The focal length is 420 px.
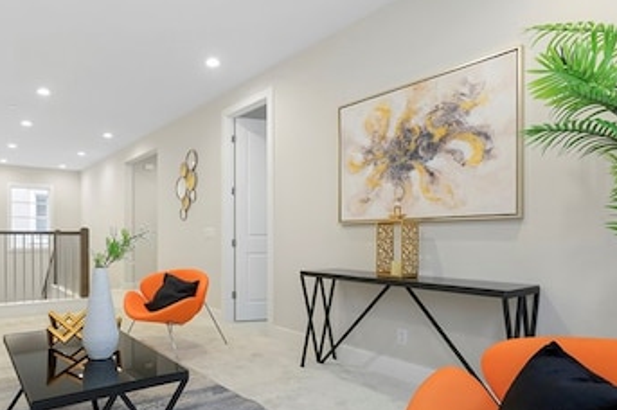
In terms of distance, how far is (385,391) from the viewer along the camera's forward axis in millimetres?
2766

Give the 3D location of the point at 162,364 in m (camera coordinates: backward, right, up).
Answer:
(-1.75, -0.67, -0.73)

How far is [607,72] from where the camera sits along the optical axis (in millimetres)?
1676

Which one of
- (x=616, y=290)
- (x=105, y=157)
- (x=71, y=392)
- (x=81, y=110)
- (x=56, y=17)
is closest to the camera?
(x=71, y=392)

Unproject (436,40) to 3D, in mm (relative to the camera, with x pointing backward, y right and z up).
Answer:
(-3069, 766, 1043)

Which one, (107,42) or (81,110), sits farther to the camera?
(81,110)

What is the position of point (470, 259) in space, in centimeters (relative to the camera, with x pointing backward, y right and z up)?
(-283, 95, -36)

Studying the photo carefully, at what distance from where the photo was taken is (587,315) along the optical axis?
7.85 feet

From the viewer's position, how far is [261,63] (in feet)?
13.7

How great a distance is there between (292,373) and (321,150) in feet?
6.14

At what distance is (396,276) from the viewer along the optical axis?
2.87m

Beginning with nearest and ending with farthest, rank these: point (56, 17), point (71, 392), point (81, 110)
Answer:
point (71, 392) → point (56, 17) → point (81, 110)

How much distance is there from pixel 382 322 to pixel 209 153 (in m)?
2.96

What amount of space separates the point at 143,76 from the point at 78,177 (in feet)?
20.2

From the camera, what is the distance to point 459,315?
2.82 metres

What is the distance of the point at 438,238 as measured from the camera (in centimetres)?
298

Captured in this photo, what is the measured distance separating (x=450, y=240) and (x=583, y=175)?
2.46 ft

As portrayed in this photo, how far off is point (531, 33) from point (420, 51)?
66 centimetres

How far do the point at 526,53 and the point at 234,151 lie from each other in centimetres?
290

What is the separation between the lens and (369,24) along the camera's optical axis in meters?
3.46

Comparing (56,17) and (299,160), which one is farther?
(299,160)

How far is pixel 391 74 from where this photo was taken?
3290 mm

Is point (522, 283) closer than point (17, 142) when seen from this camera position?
Yes
